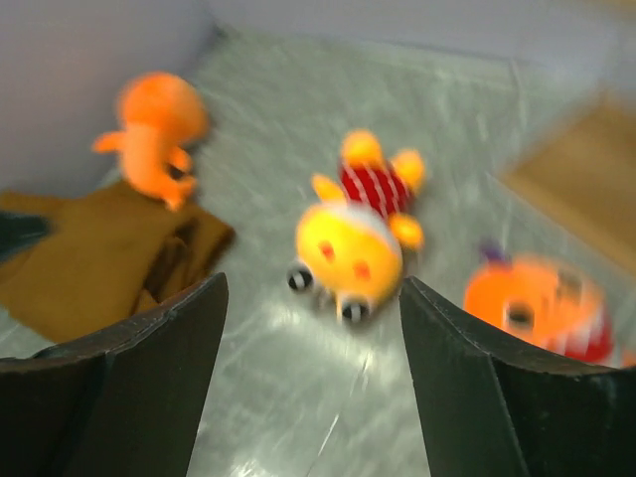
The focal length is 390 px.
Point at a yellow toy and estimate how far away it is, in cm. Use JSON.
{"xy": [352, 236], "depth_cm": 38.3}
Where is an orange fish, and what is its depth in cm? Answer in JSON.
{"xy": [162, 114], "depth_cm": 54.1}
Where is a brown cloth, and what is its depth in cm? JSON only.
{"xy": [117, 253], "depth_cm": 45.9}
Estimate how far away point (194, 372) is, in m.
0.114
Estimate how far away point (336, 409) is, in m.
0.394
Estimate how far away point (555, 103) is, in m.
0.505
